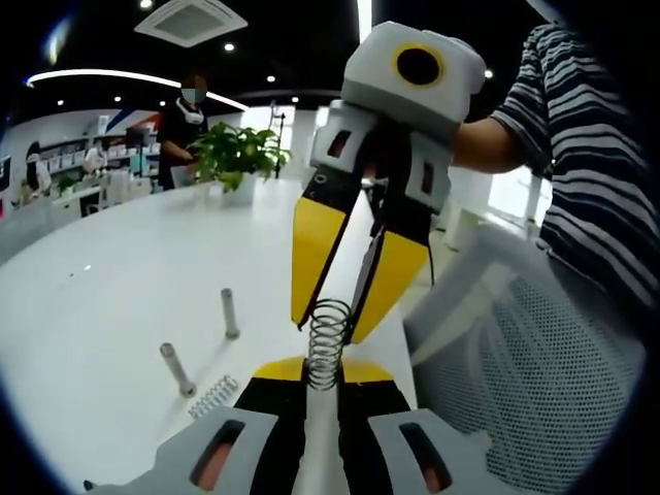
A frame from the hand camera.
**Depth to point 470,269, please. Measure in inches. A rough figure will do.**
9 in

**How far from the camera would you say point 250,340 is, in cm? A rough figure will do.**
21 cm

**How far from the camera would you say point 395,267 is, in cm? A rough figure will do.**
8 cm

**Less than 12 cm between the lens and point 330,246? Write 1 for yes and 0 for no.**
1

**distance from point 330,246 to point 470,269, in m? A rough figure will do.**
0.22 m

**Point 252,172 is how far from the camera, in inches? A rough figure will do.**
29 in

